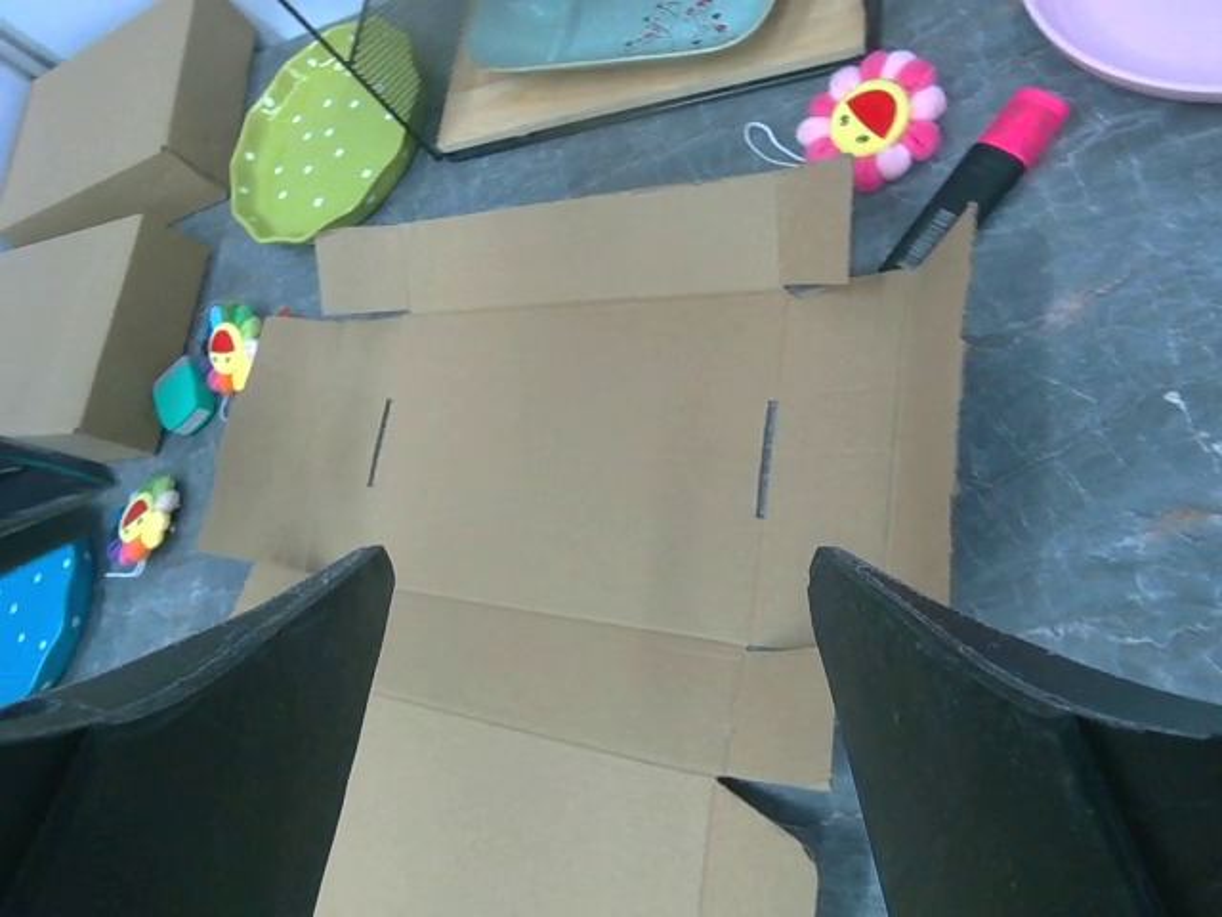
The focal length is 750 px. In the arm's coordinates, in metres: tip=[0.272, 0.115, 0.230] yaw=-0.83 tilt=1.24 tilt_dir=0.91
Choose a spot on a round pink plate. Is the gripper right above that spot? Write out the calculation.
Round pink plate: at (1148, 46)
Where the gripper would land: (821, 649)
Offset right in the image ≈ 0.172 m
Offset up in the image ≈ 0.250 m
Image right, in the arm's axes = (cos(yaw), sin(yaw)) = (cos(-0.83), sin(-0.83)) = (0.675, -0.738)
Image up, in the arm's axes = (-sin(yaw), cos(yaw)) = (0.738, 0.675)
Move = offset right · image right + offset up · image up = 0.172 · (0.675, -0.738) + 0.250 · (0.738, 0.675) = (0.301, 0.042) m
New position = tip + move = (0.272, 0.115) + (0.301, 0.042) = (0.573, 0.157) m
Length of the move = √(0.301² + 0.042²) = 0.304 m
Lined up (within 0.02 m)? 0.304 ≥ 0.02, so no
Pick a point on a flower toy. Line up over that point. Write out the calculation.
Flower toy: at (881, 106)
Where the gripper would land: (821, 649)
Offset right in the image ≈ 0.061 m
Offset up in the image ≈ 0.256 m
Image right, in the arm's axes = (cos(yaw), sin(yaw)) = (cos(-0.83), sin(-0.83)) = (0.675, -0.738)
Image up, in the arm's axes = (-sin(yaw), cos(yaw)) = (0.738, 0.675)
Move = offset right · image right + offset up · image up = 0.061 · (0.675, -0.738) + 0.256 · (0.738, 0.675) = (0.230, 0.128) m
New position = tip + move = (0.272, 0.115) + (0.230, 0.128) = (0.502, 0.243) m
Length of the move = √(0.230² + 0.128²) = 0.263 m
Lined up already (within 0.02 m)? 0.263 ≥ 0.02, so no
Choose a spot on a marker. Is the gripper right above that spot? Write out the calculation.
Marker: at (1028, 123)
Where the gripper would land: (821, 649)
Offset right in the image ≈ 0.120 m
Offset up in the image ≈ 0.225 m
Image right, in the arm's axes = (cos(yaw), sin(yaw)) = (cos(-0.83), sin(-0.83)) = (0.675, -0.738)
Image up, in the arm's axes = (-sin(yaw), cos(yaw)) = (0.738, 0.675)
Move = offset right · image right + offset up · image up = 0.120 · (0.675, -0.738) + 0.225 · (0.738, 0.675) = (0.247, 0.063) m
New position = tip + move = (0.272, 0.115) + (0.247, 0.063) = (0.519, 0.178) m
Length of the move = √(0.247² + 0.063²) = 0.255 m
Lined up (within 0.02 m)? 0.255 ≥ 0.02, so no
